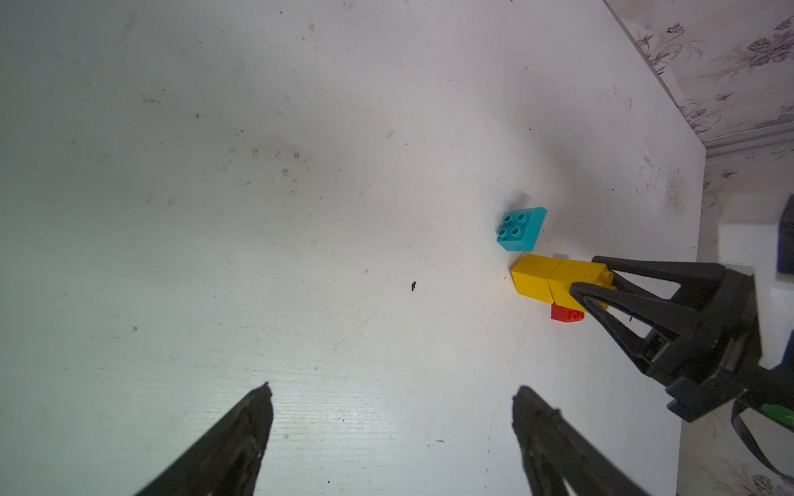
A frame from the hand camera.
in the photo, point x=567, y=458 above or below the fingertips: below
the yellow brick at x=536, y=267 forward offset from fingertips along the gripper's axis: 18.6 centimetres
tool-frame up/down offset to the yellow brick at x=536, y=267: 6.3 centimetres down
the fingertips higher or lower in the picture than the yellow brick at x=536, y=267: lower
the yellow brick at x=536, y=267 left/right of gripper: right
